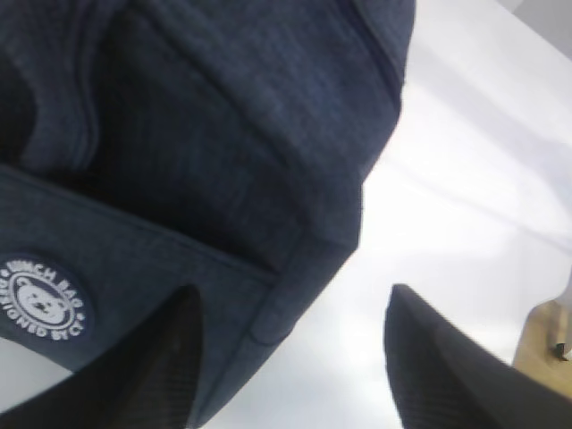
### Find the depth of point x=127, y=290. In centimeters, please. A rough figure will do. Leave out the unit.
14

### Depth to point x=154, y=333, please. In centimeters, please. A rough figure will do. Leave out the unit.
9

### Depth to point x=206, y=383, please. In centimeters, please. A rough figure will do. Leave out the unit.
15

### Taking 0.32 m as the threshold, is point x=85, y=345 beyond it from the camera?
no

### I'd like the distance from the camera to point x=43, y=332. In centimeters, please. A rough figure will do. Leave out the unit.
16

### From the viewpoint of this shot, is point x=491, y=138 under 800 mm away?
yes

